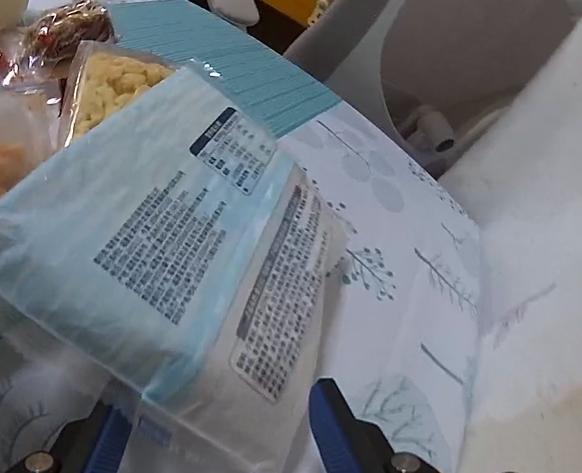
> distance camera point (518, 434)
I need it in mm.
161 mm
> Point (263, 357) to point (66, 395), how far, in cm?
6.9 cm
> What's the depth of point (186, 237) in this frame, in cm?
11.5 cm
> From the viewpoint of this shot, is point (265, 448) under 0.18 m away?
Yes
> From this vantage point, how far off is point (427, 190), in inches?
14.5 in
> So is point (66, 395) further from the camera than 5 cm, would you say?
Yes
